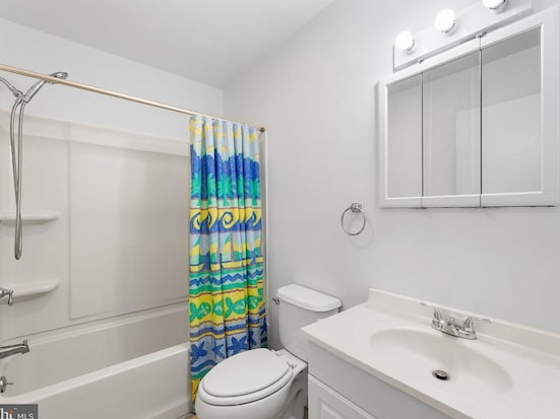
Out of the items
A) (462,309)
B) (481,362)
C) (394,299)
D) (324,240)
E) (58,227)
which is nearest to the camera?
(481,362)

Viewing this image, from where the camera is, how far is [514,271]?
847 millimetres

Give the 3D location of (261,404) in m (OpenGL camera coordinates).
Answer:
(-0.07, -0.84, -1.12)

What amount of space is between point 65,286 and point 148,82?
1633mm

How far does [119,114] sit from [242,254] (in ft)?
4.72

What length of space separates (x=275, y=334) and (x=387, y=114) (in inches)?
63.2

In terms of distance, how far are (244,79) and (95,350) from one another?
2349mm

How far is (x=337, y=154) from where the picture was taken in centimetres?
144

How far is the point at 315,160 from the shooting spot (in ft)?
5.16

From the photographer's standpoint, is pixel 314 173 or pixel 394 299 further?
pixel 314 173

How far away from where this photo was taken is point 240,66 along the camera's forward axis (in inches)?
84.7

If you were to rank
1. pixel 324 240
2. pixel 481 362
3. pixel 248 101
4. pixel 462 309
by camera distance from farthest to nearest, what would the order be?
pixel 248 101 > pixel 324 240 > pixel 462 309 > pixel 481 362

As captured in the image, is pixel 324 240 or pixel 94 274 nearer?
pixel 324 240

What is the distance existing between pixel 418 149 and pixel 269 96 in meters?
1.21

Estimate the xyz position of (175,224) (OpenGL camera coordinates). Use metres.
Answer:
(-0.89, -0.13, -2.28)

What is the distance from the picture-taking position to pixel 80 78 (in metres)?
1.90

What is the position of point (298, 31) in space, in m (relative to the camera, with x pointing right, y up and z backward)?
(0.13, 1.16, -1.70)

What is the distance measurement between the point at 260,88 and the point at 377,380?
198 cm

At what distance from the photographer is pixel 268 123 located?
194cm

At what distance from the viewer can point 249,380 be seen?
1.19 m

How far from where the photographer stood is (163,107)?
1543 millimetres

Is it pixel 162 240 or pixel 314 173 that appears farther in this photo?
pixel 162 240

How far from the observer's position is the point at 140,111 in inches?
83.9
